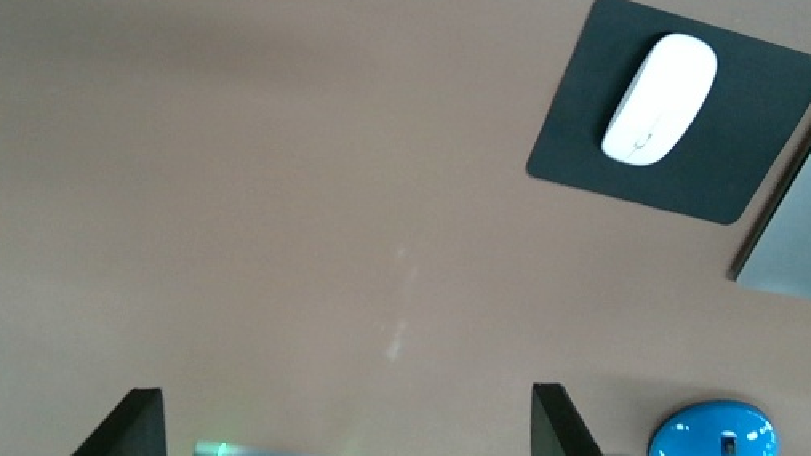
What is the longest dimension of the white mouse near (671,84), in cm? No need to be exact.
close to 11cm
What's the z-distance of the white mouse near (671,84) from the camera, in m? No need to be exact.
I'd estimate 0.47m.
